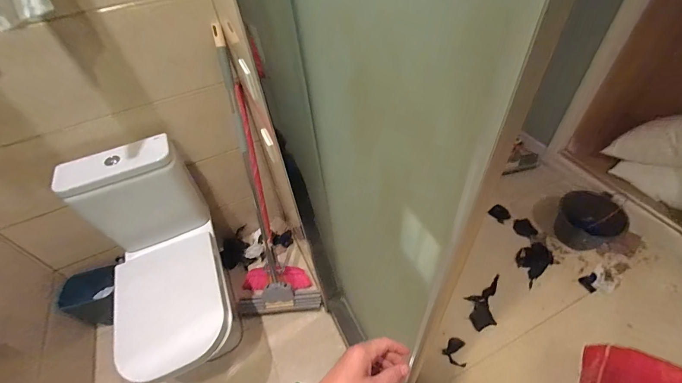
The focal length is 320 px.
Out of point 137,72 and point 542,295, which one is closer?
point 137,72

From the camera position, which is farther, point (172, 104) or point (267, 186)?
point (267, 186)

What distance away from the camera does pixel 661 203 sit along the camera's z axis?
146.5 cm

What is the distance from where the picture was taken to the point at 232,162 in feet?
4.899

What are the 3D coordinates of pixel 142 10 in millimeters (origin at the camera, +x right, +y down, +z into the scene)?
(-617, -562, 992)

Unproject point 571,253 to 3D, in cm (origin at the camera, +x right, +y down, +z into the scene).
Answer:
(107.6, 28.9, 149.0)

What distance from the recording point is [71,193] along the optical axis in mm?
1013

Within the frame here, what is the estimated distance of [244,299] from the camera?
153.1cm

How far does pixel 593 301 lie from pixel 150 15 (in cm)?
197.8

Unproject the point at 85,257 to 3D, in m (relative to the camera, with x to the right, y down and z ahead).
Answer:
(-1.154, 0.300, 1.444)

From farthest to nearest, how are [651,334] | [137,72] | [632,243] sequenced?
[632,243] > [651,334] > [137,72]

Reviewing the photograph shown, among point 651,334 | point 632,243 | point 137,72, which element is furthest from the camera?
point 632,243

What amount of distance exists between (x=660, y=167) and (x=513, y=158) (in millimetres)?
601

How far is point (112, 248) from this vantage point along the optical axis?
4.835ft

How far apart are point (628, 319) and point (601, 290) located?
0.434 feet

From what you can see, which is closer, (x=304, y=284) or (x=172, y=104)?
(x=172, y=104)

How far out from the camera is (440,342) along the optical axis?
1293mm

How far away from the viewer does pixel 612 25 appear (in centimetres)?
130.7

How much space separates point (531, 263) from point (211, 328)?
138.5 centimetres

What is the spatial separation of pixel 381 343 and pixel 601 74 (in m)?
1.729

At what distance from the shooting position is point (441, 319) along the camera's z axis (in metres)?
1.350

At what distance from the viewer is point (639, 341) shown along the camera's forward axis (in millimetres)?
1196

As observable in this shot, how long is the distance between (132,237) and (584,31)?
208.1 centimetres
